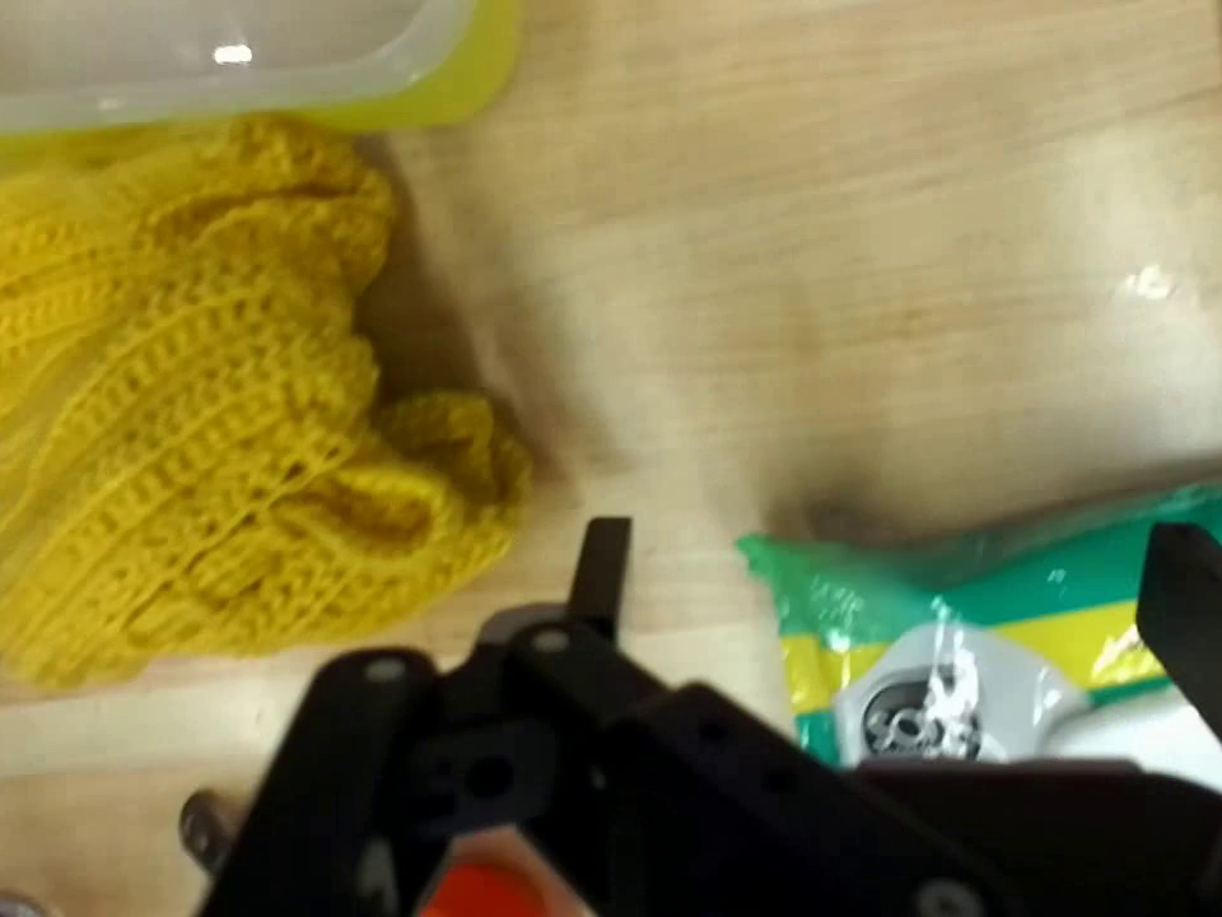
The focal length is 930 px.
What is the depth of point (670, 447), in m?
0.294
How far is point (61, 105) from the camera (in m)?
0.263
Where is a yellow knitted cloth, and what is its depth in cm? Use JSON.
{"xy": [210, 433], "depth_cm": 24.1}
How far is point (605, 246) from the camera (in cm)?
29.4
